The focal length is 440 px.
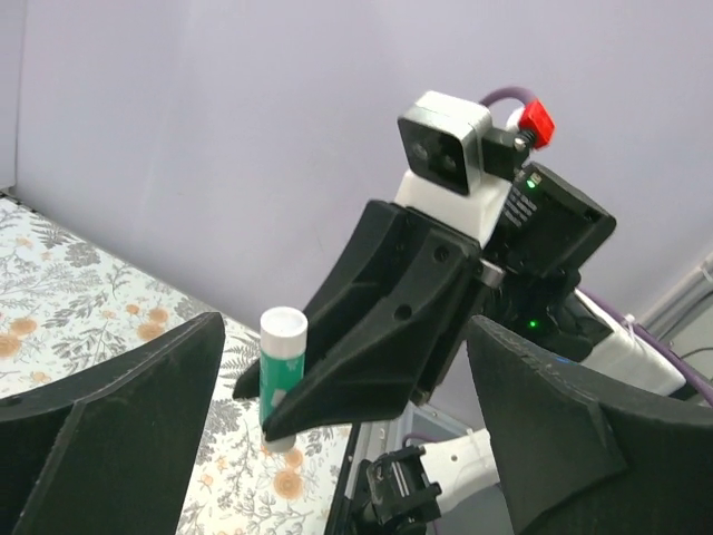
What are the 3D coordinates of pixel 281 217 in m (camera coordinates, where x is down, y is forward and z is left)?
(-0.086, 0.703, 0.107)

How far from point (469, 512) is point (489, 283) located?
23.63 inches

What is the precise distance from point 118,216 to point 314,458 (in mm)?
529

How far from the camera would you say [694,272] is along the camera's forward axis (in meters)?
0.606

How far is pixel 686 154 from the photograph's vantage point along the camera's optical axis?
551mm

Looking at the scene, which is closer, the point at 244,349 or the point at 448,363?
the point at 448,363

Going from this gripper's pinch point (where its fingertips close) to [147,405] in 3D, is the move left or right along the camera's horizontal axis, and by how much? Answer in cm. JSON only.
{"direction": "left", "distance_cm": 4.2}

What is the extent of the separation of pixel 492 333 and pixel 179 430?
0.088m

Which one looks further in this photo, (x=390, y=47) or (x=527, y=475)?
(x=390, y=47)

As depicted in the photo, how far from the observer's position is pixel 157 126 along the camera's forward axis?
679 millimetres

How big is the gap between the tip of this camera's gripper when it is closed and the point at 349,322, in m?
0.082

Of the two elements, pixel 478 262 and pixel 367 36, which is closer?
pixel 478 262

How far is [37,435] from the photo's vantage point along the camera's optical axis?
6.1 cm

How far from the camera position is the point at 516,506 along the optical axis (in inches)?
4.13

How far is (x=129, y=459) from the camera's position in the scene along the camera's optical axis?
0.284ft

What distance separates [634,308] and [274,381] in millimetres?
661

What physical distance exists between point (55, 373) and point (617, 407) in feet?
2.100

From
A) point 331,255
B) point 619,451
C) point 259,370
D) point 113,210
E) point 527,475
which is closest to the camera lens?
point 619,451

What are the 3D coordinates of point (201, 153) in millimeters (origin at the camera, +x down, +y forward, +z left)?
(-186, 683, 230)

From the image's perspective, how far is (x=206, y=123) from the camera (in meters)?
0.660

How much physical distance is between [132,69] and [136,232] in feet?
0.880

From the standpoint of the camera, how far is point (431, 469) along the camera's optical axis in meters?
0.492

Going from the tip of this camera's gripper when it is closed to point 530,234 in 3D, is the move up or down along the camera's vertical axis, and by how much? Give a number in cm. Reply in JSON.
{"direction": "up", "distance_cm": 4.1}

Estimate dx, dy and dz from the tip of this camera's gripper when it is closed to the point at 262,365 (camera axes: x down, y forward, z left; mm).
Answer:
(21, 35, 35)

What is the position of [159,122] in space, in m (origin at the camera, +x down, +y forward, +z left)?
(-0.232, 0.674, 0.292)

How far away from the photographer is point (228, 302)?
0.794 m

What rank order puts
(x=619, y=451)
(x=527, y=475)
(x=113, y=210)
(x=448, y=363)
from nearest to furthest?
(x=619, y=451) → (x=527, y=475) → (x=448, y=363) → (x=113, y=210)
